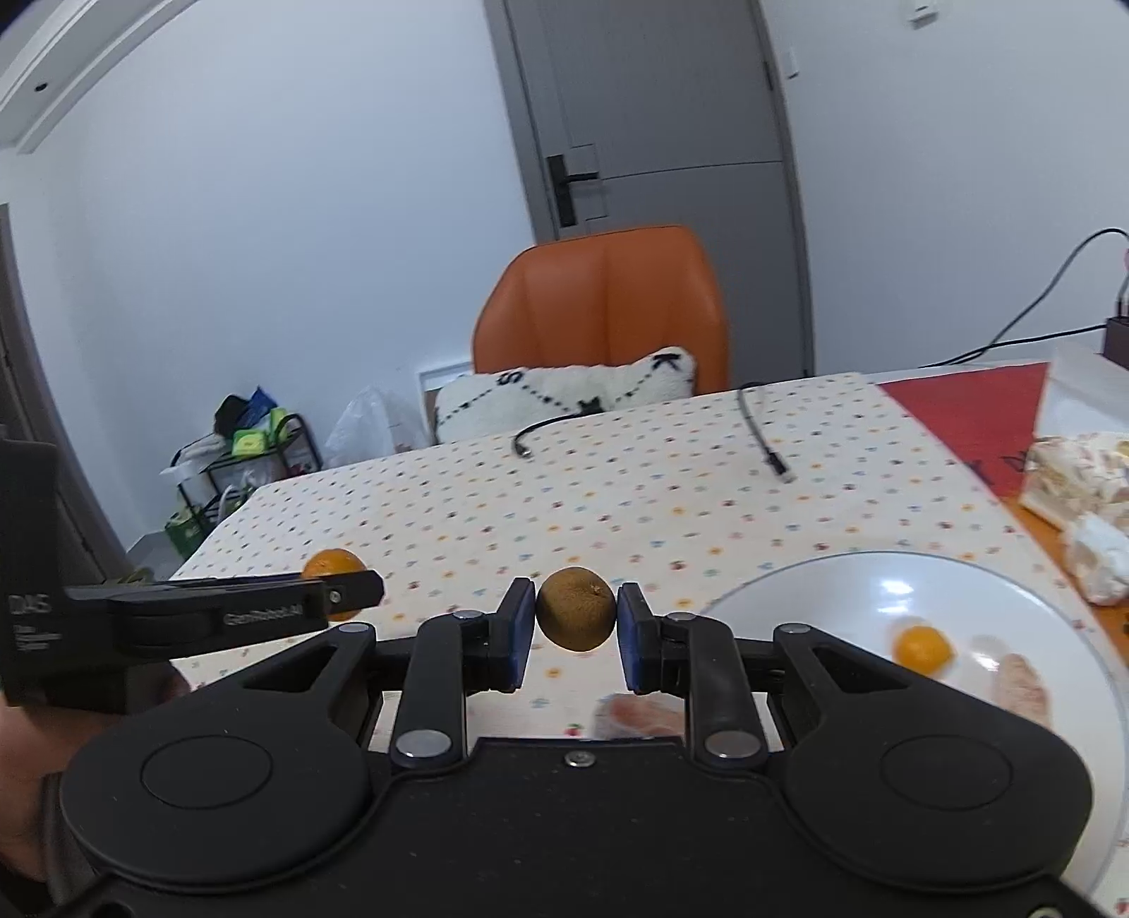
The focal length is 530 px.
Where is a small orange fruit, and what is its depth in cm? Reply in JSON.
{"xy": [921, 647], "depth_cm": 18.2}
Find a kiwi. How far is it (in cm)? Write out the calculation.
Pixel: (576, 609)
Endpoints: (576, 567), (576, 652)
Size in pixels = 652 - 567 = 85 px
Real size ≈ 2.1 cm
Distance = focal length · real size / size in pixels = 530 · 2.1 / 85 = 13.1 cm
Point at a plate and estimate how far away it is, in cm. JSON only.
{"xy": [811, 576], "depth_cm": 22.4}
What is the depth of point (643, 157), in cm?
142.9
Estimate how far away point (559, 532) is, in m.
0.36
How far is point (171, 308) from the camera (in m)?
1.56
